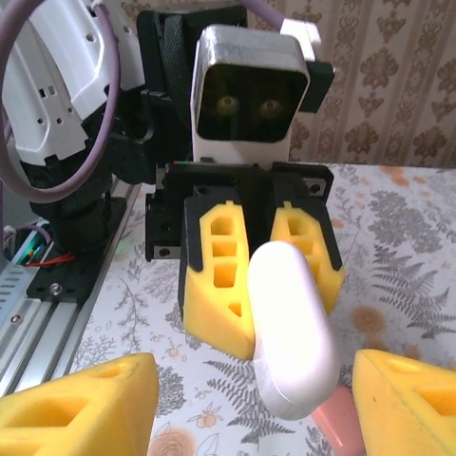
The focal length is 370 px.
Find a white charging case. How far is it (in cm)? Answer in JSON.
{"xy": [296, 360], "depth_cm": 11.0}
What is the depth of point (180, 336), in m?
0.406
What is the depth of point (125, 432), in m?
0.073
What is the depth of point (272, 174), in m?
0.191
